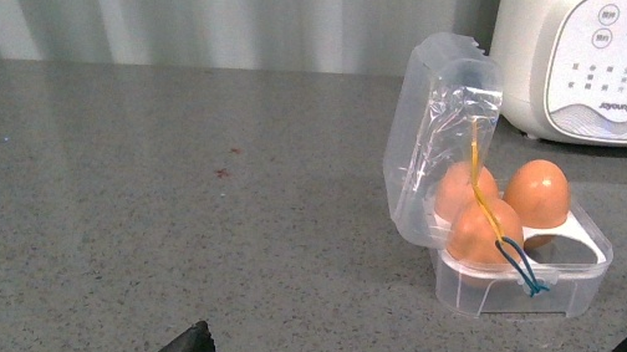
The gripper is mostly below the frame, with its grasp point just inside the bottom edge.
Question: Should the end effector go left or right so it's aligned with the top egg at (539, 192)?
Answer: Right

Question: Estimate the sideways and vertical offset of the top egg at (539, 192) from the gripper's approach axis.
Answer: 92 mm right / 56 mm down

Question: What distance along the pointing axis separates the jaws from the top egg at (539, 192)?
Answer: Roughly 192 mm

